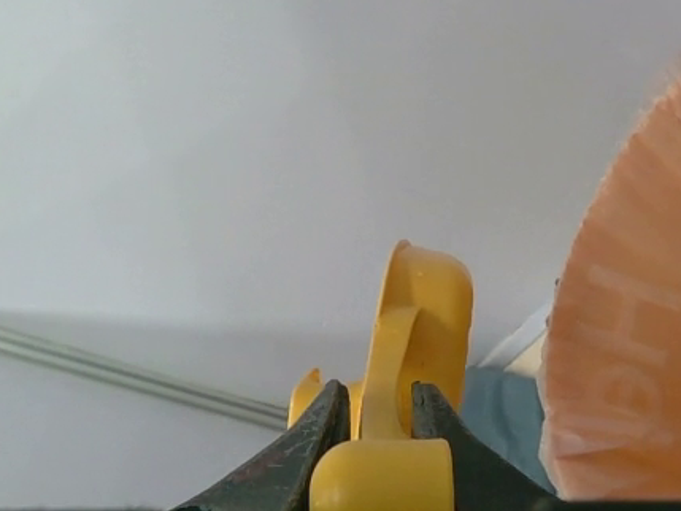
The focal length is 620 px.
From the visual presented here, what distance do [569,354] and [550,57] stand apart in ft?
1.18

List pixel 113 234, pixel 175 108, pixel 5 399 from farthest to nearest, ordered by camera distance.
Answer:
pixel 5 399 > pixel 113 234 > pixel 175 108

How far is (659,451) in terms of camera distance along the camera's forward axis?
273 mm

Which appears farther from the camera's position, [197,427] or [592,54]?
[197,427]

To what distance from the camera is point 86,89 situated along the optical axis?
674 millimetres

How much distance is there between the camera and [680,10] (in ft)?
1.70

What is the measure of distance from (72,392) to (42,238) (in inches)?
11.41

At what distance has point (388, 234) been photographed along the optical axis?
29.89 inches

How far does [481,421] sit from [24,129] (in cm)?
64.4

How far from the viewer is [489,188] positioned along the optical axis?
686 millimetres

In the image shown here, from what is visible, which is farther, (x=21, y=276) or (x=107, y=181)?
(x=21, y=276)

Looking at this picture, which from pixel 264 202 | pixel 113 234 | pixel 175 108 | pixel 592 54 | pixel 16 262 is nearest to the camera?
pixel 592 54

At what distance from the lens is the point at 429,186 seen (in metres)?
0.70

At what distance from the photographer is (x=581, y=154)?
24.99 inches

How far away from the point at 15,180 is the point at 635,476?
2.494ft

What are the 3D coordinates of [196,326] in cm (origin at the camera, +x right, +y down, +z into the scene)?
(-21.5, 10.8, 95.5)

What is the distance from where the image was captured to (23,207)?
81.8cm

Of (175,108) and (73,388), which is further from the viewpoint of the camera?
(73,388)

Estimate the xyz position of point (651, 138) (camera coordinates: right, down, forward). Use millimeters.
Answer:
(154, -58, 299)

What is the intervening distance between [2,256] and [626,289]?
0.84 m

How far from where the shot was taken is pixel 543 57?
1.866 feet

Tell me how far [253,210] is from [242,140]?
0.328 ft

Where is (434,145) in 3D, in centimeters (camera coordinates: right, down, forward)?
(9.9, -11.5, 65.6)
